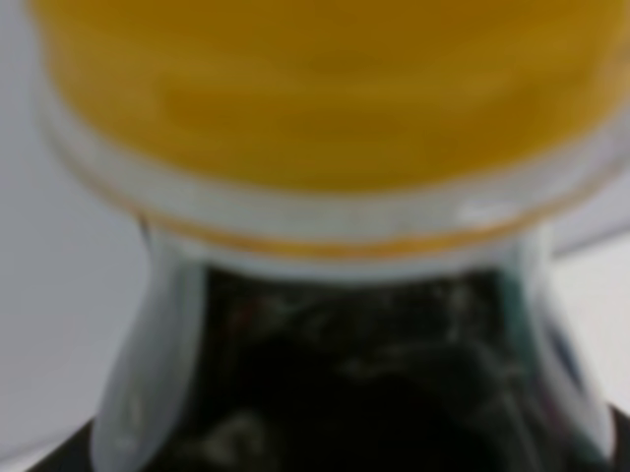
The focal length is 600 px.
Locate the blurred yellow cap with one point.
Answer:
[325,89]

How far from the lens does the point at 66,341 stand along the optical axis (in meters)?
0.253

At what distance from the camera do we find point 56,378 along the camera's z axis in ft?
0.835

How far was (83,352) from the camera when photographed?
10.00 inches

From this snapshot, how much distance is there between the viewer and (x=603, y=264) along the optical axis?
29.6 centimetres

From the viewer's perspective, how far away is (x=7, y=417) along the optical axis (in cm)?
25.1

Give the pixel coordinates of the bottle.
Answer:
[345, 383]

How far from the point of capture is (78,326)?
25.2cm
